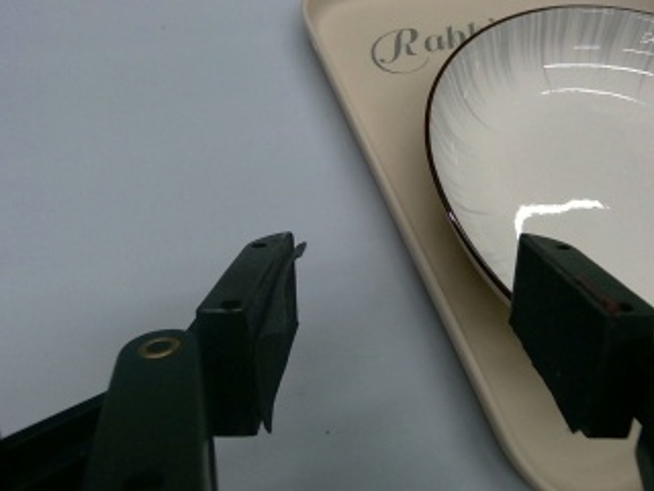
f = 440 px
Input: How far off is the plate seen at [624, 162] from whoever took this picture (cm)?
Output: 19.2 centimeters
Input: From the camera, how far is pixel [231, 31] (cm)?
Output: 22.8 centimeters
Input: As seen in the photo, which lies farther from the camera: pixel [215, 350] or pixel [338, 285]?
Output: pixel [338, 285]
Input: Who's farther from the camera here, pixel [377, 301] or pixel [156, 404]?
Output: pixel [377, 301]
Input: What's the distance from my viewpoint to pixel [33, 201] (cm)?
Output: 17.6 centimeters
Input: Estimate the distance that separates the plate seen at [624, 162] and pixel [377, 301]. Report lengths in cm.
Output: 13.6 centimeters
Input: distance camera pixel [131, 305]
Report lengths in cm.
Output: 15.7 centimeters
